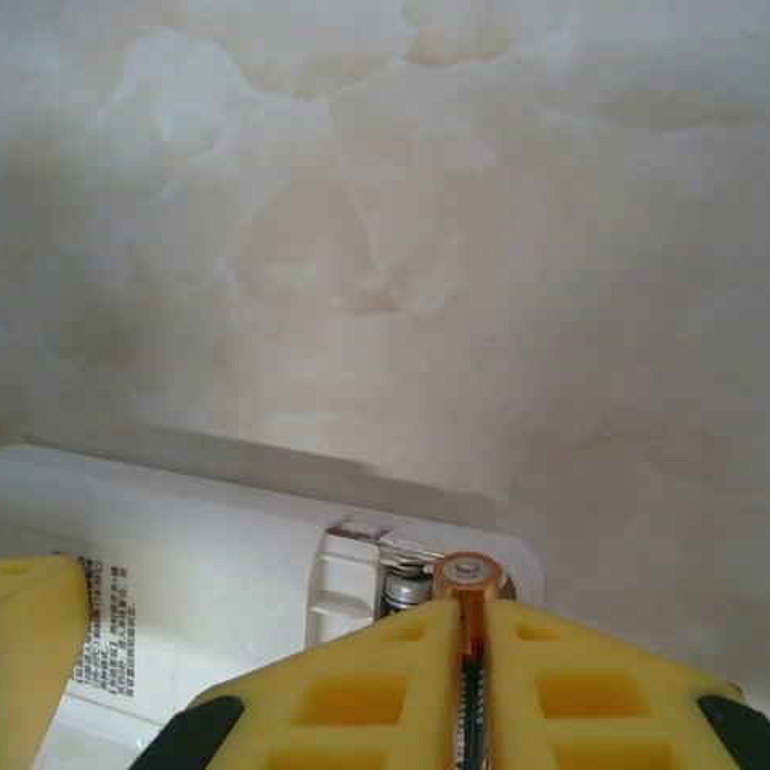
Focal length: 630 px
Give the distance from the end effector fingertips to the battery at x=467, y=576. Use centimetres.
0.8 cm
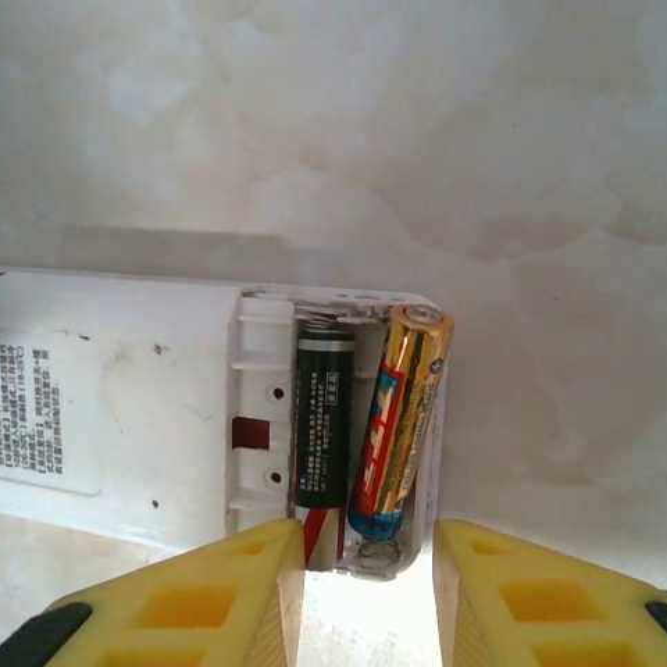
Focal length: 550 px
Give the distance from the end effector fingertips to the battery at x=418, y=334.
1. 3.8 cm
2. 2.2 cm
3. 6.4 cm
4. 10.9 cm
1
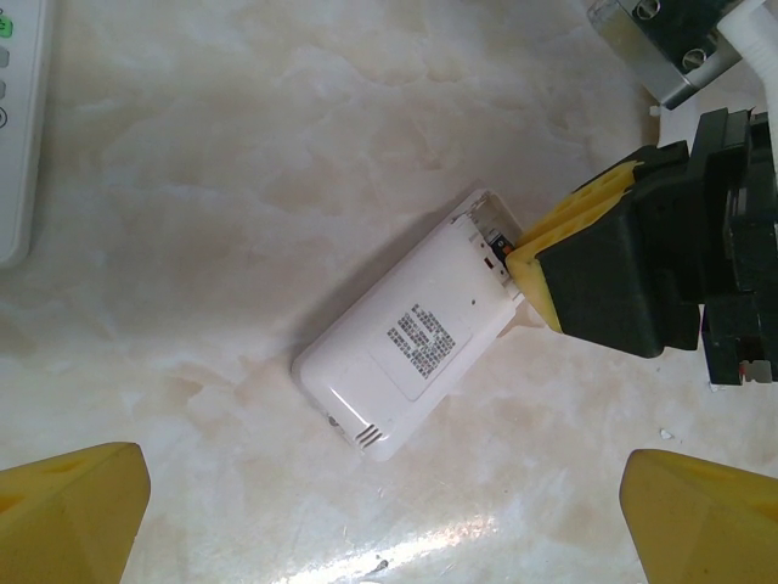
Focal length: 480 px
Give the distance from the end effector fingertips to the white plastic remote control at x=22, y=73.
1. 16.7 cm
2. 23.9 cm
1
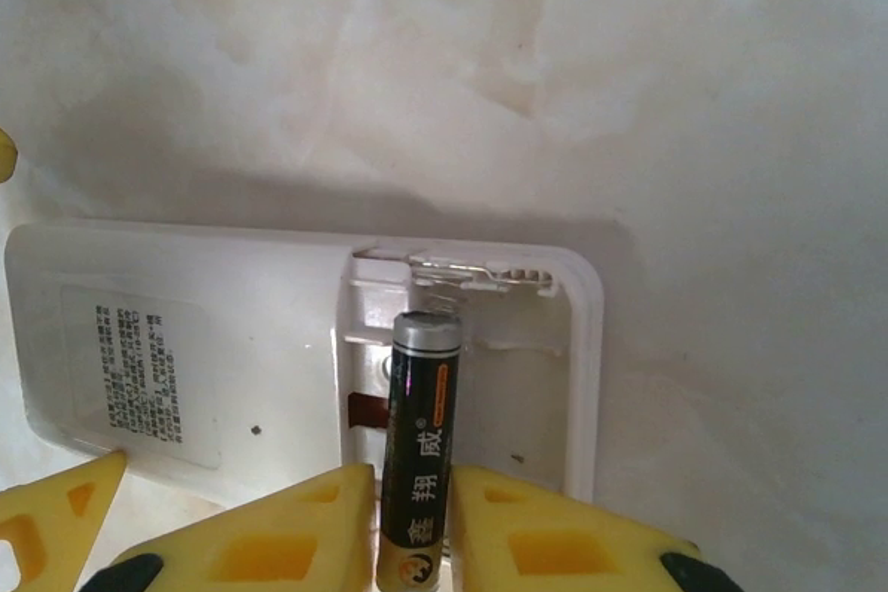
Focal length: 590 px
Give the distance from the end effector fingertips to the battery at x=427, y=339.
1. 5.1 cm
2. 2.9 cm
2
